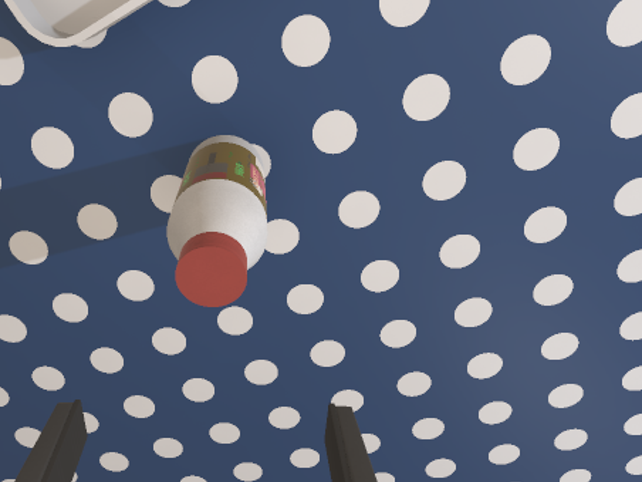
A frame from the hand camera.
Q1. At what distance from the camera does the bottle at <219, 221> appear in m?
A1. 0.208 m

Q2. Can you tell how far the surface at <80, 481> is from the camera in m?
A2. 0.431 m

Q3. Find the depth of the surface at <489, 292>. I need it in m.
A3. 0.375 m

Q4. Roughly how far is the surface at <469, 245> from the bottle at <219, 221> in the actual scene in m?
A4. 0.203 m

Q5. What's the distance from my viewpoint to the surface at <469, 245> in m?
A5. 0.353 m

